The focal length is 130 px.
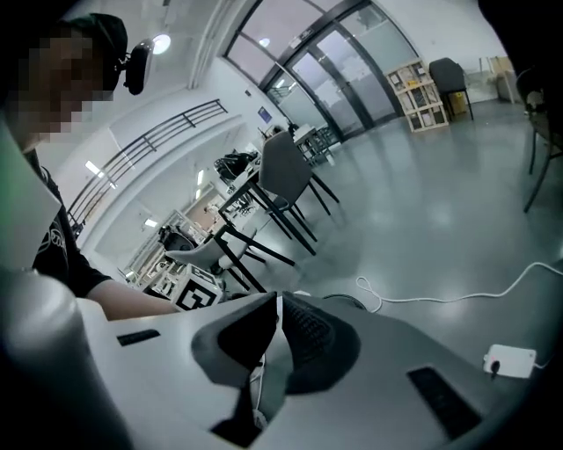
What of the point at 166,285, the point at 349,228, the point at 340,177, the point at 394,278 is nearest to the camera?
the point at 394,278

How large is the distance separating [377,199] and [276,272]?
3.475 ft

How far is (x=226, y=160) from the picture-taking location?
1.138 m

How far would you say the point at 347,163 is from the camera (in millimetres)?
1850

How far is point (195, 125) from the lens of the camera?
2780 millimetres

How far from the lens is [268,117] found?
3032mm

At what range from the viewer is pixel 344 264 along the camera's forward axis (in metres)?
0.767

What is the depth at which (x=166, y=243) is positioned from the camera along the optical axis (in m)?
1.552

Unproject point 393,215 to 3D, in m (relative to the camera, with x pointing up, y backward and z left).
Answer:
(0.081, -0.729, -0.743)

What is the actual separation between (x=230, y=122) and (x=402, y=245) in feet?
15.466

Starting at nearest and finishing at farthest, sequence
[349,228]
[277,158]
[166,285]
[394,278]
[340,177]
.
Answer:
[394,278] < [277,158] < [349,228] < [340,177] < [166,285]

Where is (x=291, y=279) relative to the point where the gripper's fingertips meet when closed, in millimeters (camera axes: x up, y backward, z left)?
(-344, -875, -87)

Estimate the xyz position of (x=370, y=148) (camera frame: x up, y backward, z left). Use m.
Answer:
(1.231, -1.647, -1.376)

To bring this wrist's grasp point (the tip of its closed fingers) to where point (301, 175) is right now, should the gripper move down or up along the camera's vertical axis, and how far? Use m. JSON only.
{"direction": "up", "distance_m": 0.430}

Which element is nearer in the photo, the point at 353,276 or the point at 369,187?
the point at 353,276

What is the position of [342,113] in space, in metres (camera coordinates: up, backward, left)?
(2.653, -2.375, -1.423)

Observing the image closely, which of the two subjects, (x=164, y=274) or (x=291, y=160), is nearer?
(x=291, y=160)

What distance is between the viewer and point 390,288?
0.489 m

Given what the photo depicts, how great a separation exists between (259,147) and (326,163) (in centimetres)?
231.8

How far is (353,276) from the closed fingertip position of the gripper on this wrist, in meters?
0.736

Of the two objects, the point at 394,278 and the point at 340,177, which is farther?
the point at 340,177

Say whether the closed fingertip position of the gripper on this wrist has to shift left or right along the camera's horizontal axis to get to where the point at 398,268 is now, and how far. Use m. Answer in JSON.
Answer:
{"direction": "right", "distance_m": 0.582}

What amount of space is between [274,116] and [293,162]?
10.764ft

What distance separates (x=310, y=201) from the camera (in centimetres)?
174.7

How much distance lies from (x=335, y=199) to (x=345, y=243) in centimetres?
55.8

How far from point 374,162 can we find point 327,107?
2.323 meters

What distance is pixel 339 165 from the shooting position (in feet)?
6.499
